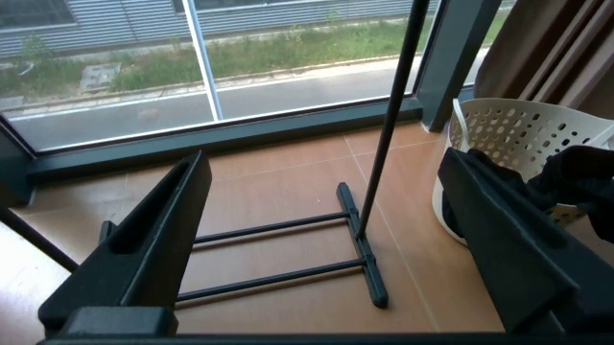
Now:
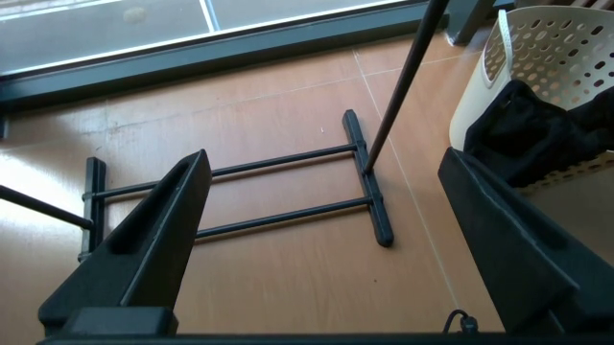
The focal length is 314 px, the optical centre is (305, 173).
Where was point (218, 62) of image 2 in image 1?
[226, 148]
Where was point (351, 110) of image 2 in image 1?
[344, 183]
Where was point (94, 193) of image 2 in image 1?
hidden
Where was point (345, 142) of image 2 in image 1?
[339, 210]
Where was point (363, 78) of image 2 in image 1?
[353, 158]
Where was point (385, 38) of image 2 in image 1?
[368, 127]
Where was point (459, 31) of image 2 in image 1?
[432, 120]
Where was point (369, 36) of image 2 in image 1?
[355, 126]
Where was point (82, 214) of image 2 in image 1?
hidden
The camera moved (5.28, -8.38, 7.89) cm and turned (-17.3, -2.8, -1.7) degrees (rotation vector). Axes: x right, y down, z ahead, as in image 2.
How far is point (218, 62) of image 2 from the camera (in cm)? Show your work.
Match in image 1: (226, 148)
Lens distortion: small
Without the rotation = (226, 148) rotated by (17.3, 2.8, 1.7) degrees = (239, 46)
Disparity in x = 239 - 218 = 21 px
Pixels from centre = 239 - 305 = -66 px
Depth = (focal length * move right - pixels from centre * move ahead) / disparity = (314 * 5.28 - (-66) * 7.89) / 21 = (1657.92 - (-520.74)) / 21 = 2178.66 / 21 = 103.7 cm
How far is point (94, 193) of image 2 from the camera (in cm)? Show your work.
Match in image 1: hidden, so can't triangulate
Estimated depth ≈ 85.1 cm
